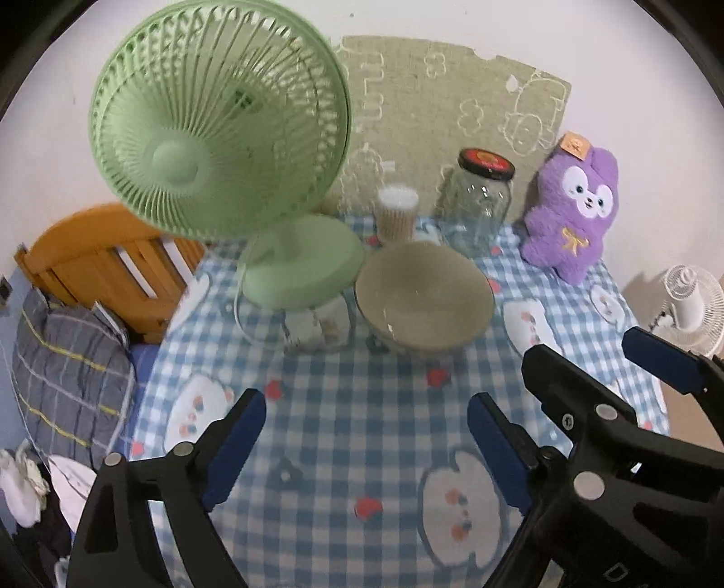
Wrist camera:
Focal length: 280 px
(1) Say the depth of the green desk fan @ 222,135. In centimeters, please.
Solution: Roughly 11.8 centimeters
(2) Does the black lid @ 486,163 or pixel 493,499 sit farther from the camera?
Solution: The black lid @ 486,163
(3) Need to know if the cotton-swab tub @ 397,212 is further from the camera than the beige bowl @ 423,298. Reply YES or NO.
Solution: YES
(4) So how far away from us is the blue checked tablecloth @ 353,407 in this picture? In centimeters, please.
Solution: Roughly 24.8 centimeters
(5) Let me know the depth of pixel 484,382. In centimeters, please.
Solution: Roughly 25.8 centimeters
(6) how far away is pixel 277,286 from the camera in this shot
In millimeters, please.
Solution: Roughly 316 millimeters
